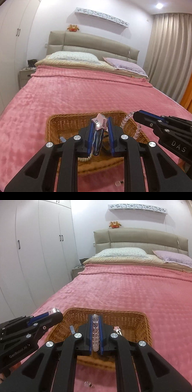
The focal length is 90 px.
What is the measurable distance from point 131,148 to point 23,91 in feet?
2.033

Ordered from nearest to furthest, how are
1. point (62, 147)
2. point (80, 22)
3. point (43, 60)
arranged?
1. point (62, 147)
2. point (43, 60)
3. point (80, 22)

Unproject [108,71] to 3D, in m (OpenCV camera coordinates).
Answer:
(0.161, -0.329, 1.155)

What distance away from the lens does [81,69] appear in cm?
105.0

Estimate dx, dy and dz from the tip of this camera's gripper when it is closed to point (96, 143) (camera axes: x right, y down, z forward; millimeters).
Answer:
(-8, 19, -31)

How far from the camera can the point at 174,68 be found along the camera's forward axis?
1.278 metres

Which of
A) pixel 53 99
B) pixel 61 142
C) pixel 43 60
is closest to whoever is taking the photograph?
pixel 61 142

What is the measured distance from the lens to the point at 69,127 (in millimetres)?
281

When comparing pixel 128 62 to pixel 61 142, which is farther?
pixel 128 62

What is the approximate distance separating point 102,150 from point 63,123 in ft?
0.492

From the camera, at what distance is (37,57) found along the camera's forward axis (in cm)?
143.5

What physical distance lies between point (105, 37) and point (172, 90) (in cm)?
177.3

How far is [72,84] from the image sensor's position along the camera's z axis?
0.680 m

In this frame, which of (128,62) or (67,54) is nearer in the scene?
(67,54)

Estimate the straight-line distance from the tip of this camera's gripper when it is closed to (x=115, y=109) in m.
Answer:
0.364

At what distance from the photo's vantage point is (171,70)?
1.357 m

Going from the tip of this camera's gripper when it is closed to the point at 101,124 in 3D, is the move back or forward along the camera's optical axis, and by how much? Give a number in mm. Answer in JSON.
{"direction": "back", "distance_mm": 21}

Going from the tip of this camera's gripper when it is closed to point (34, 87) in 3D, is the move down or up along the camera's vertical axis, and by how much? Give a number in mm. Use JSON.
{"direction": "up", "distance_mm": 98}

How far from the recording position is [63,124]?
0.274 m

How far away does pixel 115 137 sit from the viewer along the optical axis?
7.9 centimetres

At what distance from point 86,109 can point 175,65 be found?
1959 millimetres

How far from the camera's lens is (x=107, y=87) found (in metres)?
0.773

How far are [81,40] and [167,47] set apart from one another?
1.854 m

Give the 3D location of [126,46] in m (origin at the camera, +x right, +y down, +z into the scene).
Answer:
(0.631, -1.075, 1.656)

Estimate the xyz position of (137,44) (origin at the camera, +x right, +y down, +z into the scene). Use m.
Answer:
(1.011, -1.308, 1.832)

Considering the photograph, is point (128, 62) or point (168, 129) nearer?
point (168, 129)

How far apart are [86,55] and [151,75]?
173.7cm
